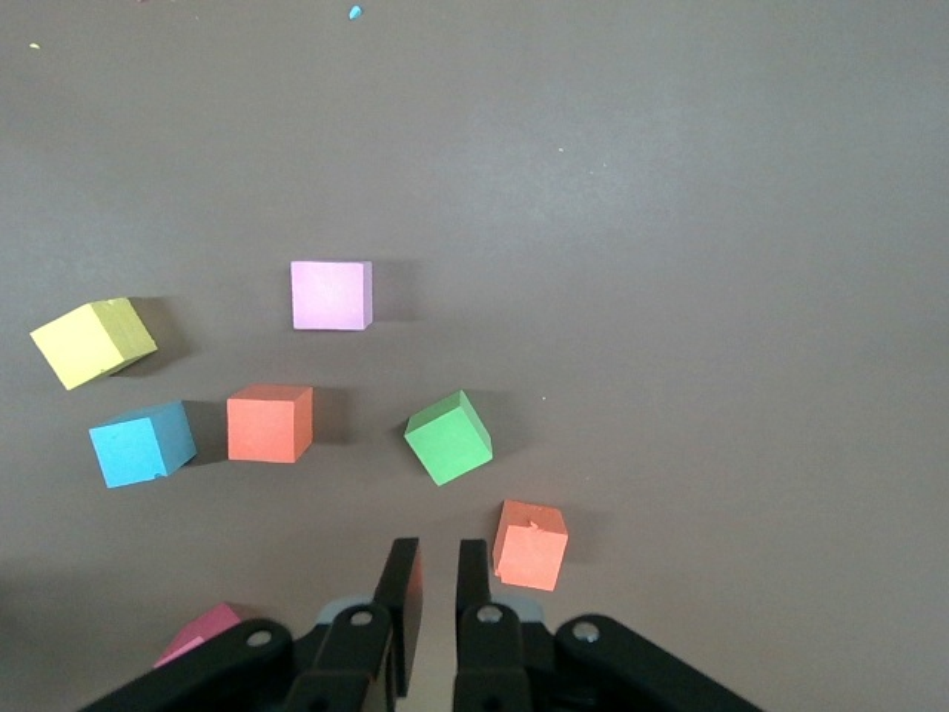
> Suppose the orange block at (531, 530) was the goal and the gripper had been traveling to the left as the camera sees it. Has it stopped short or overshot?
Overshot.
> Would a rightward sideways sweep of the gripper, in the camera's view, be the direction that could clip the orange block at (531, 530)?
Yes.
